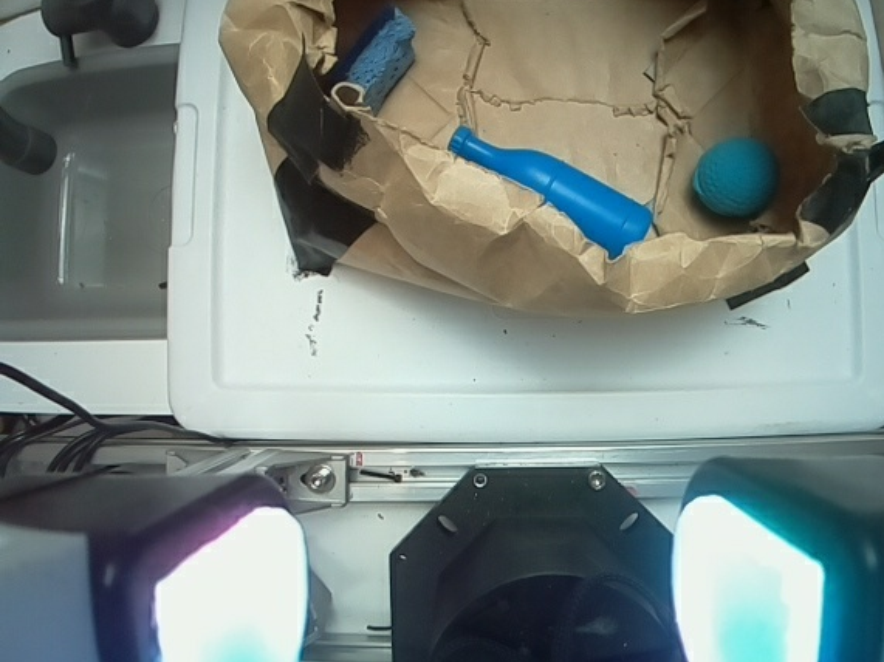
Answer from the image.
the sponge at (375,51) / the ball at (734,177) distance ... 19.4 cm.
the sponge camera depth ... 25.9 cm.
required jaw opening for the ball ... 4.0 cm.
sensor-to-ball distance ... 25.1 cm.
